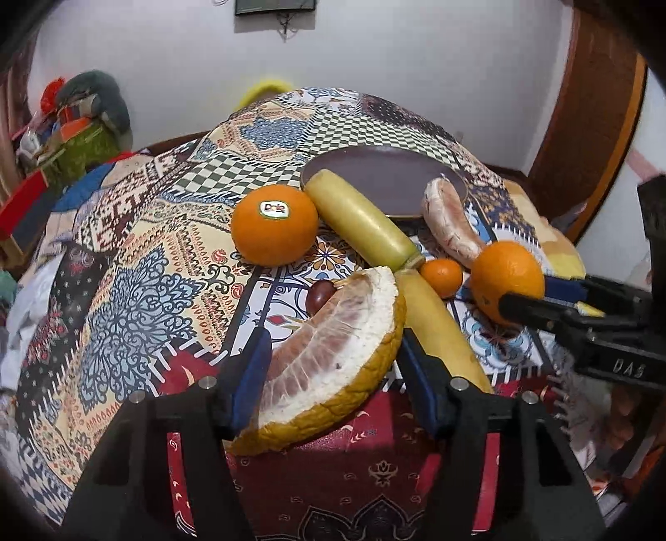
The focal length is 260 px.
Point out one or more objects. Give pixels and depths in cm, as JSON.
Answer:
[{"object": "pomelo wedge", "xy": [333, 362], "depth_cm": 9.2}]

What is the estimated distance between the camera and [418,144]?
0.40 m

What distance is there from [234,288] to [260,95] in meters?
1.37

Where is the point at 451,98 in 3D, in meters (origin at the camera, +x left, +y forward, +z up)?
(-0.752, 1.238, 1.087)

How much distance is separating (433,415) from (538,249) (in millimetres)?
280

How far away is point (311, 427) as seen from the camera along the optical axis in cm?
8.5

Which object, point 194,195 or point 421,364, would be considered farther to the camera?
point 194,195

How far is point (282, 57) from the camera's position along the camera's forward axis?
3.171ft

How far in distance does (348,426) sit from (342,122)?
50.0 cm

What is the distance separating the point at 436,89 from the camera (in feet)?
3.91

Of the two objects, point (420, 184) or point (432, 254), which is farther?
point (420, 184)

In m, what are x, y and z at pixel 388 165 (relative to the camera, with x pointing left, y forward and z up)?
(-0.073, 0.317, 0.138)

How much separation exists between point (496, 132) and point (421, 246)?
6.444ft

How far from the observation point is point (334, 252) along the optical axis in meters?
0.21

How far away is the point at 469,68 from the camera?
3.466ft

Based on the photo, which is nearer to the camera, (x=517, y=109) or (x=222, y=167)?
(x=222, y=167)

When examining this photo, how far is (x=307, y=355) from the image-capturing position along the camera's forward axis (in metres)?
0.10

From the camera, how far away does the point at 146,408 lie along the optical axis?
0.06m
